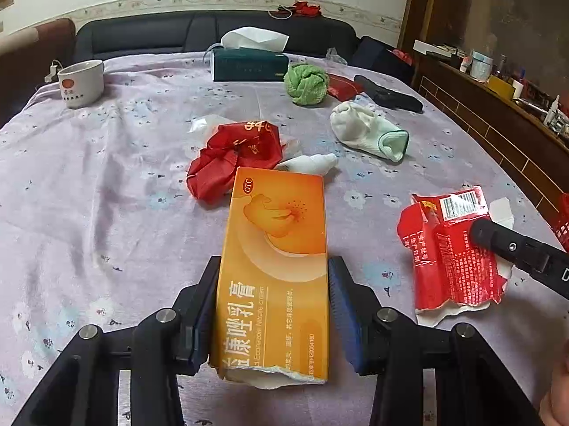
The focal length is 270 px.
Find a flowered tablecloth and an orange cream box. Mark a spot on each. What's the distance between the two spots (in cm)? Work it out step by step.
Flowered tablecloth: at (72, 186), depth ≈ 20.5 cm
Orange cream box: at (274, 270), depth ≈ 10.7 cm
Offset across the image ≈ 19.9 cm
Depth offset = 20.5 − 10.7 = 9.8 cm
Distance = √(offset across the image² + depth offset²) = √(19.9² + 9.8²) = 22.2 cm
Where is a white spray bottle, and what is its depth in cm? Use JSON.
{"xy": [310, 164], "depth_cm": 23.4}
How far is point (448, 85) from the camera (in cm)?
92.6
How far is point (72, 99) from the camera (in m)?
0.329
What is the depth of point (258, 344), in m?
0.086
